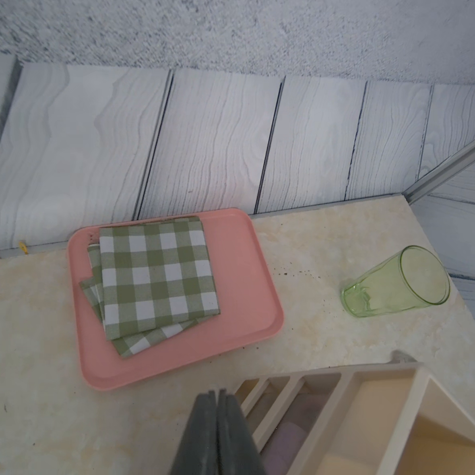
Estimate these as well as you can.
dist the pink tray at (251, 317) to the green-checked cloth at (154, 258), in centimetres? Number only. 17.2
